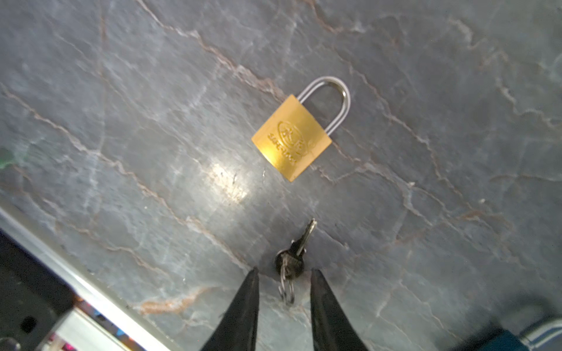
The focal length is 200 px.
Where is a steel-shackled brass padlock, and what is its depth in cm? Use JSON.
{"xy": [291, 139], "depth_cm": 8.0}
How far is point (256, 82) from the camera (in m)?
0.087
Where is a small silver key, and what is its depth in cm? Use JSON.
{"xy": [289, 262], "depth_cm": 9.8}
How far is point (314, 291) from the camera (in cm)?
8.2
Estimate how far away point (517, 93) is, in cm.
8.4
